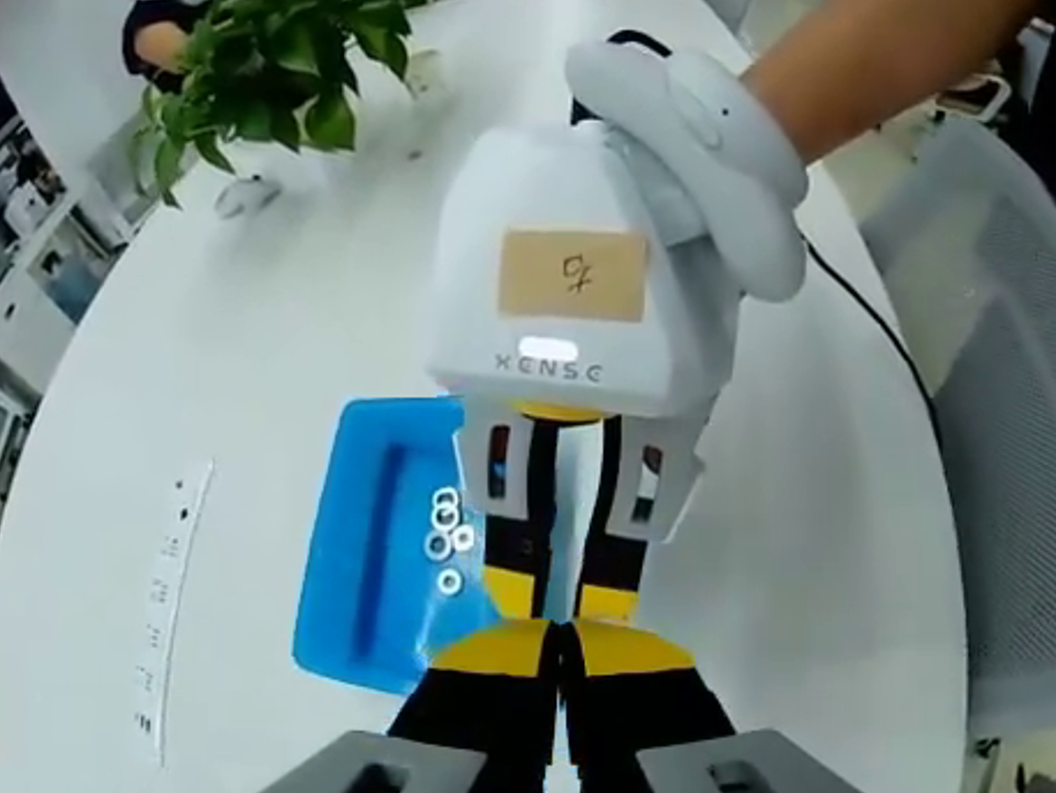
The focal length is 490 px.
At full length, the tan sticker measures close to 2.5cm.
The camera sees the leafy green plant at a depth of 32.9cm.
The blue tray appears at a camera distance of 26.5cm.
